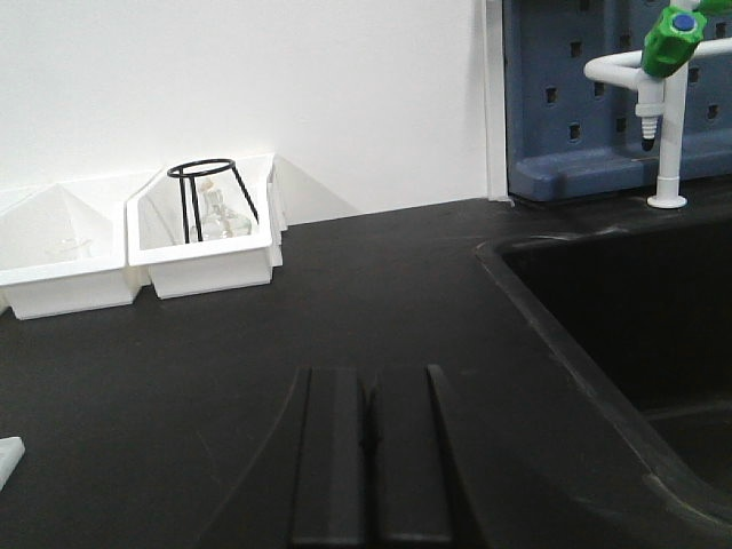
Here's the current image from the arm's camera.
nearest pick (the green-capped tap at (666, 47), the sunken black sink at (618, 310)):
The green-capped tap
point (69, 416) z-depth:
466mm
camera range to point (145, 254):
625mm
